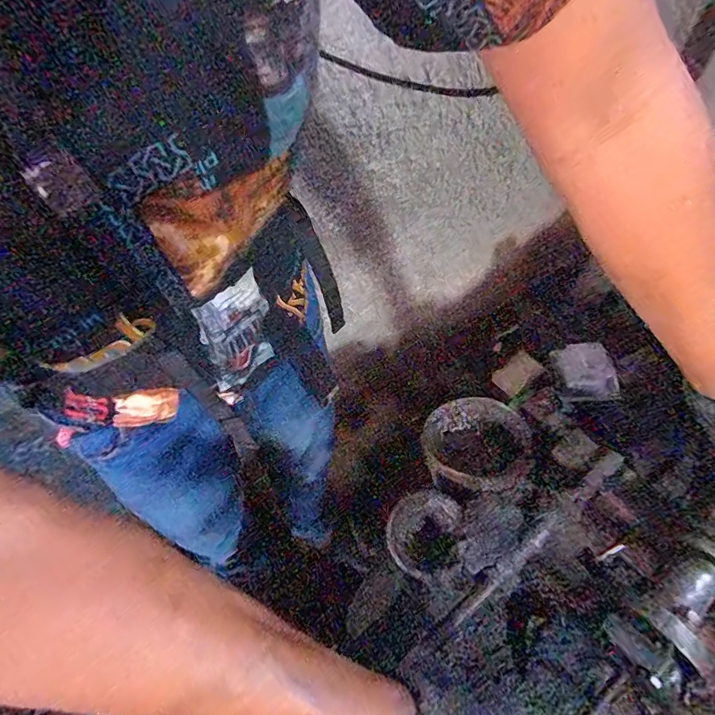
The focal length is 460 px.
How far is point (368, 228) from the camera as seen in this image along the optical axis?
0.95 metres

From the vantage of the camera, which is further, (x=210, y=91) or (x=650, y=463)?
(x=650, y=463)

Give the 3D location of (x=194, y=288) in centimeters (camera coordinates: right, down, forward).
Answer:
(-10.1, -4.3, 28.5)

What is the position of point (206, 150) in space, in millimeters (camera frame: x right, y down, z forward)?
(-71, -97, 215)

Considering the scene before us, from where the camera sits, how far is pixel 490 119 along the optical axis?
3.032ft

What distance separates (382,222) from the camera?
966mm

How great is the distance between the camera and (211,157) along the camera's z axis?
21.9cm

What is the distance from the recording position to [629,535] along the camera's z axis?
0.46 metres

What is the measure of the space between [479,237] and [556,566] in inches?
34.61

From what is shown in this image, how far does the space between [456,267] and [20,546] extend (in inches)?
44.56

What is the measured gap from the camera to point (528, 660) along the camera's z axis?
18.42 inches

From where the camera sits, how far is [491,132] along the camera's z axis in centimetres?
95.6

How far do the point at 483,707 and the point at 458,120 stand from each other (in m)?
0.91

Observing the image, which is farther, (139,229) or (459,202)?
(459,202)

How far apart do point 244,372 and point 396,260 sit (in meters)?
0.68

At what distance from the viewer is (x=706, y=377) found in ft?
1.08

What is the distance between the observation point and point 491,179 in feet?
3.50

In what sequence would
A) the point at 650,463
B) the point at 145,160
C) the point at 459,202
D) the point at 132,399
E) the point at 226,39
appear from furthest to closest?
the point at 459,202, the point at 650,463, the point at 132,399, the point at 145,160, the point at 226,39

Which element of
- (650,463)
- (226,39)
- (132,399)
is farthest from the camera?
(650,463)

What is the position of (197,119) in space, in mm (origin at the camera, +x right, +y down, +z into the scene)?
(-70, -104, 201)

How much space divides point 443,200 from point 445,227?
0.267 feet

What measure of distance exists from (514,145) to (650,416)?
0.74 m
